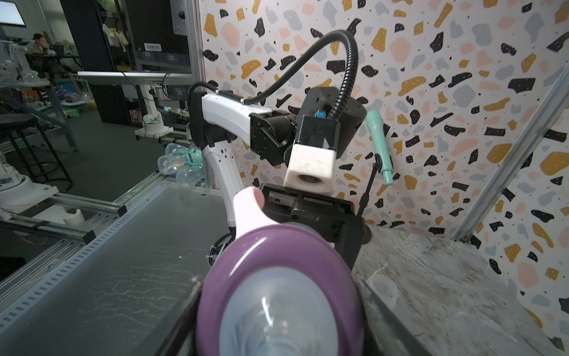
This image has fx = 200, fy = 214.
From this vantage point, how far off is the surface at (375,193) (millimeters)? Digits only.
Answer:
772
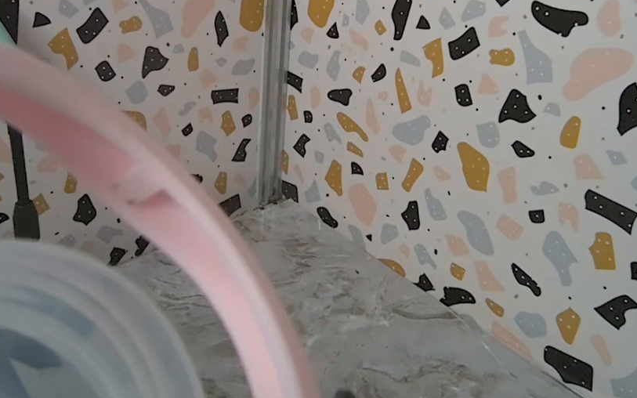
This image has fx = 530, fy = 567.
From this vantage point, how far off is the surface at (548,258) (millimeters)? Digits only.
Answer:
645
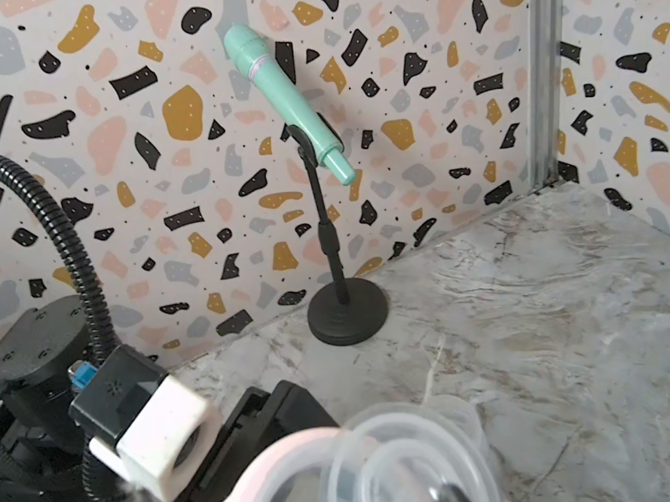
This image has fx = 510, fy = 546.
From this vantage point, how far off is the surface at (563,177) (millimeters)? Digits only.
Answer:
894
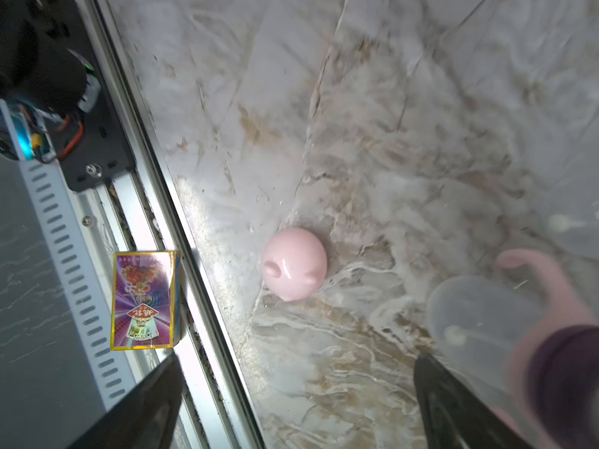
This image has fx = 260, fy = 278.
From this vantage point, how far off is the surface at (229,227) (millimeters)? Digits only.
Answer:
276
